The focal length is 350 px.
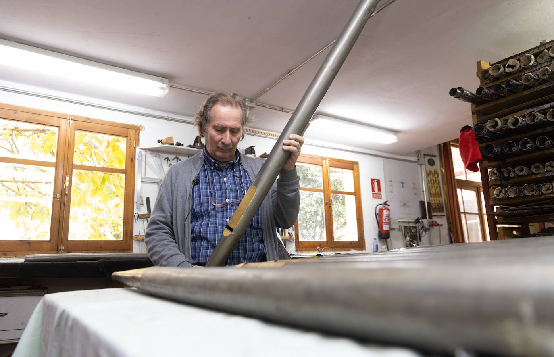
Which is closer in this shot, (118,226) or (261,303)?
(261,303)

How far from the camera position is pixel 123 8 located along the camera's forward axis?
291 cm

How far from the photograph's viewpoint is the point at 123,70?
3.78 metres

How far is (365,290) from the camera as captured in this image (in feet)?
0.80

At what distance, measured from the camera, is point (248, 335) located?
29 cm

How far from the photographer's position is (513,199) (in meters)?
2.32

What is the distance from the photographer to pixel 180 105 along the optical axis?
15.8 feet

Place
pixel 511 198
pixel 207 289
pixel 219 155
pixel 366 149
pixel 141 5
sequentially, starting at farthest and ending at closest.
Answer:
pixel 366 149 > pixel 141 5 > pixel 511 198 > pixel 219 155 > pixel 207 289

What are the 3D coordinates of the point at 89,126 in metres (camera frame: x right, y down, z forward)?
(-2.39, -0.66, 4.42)

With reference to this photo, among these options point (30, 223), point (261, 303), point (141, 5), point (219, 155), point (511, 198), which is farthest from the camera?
point (30, 223)

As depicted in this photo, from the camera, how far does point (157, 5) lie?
290cm

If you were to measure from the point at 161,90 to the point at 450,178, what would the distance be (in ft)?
20.8

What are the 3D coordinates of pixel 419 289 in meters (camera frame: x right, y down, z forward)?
(0.09, 0.07, 0.22)

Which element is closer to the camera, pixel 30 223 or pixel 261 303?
pixel 261 303

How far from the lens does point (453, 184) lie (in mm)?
7586

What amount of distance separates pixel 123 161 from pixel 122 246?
1107 millimetres

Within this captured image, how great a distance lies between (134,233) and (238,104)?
133 inches

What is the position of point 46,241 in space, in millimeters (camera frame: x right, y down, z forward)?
(-2610, 709, 3932)

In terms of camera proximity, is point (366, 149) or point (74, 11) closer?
point (74, 11)

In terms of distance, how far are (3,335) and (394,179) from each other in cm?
666

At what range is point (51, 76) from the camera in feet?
12.8

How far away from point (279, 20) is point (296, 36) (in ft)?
0.94

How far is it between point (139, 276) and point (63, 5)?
3110 millimetres
